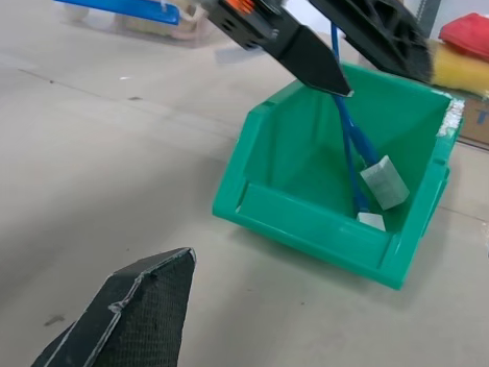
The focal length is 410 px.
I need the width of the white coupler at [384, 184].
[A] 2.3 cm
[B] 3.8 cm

A

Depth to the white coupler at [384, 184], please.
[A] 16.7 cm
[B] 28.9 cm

B

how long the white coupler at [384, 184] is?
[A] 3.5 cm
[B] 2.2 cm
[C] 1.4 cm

A

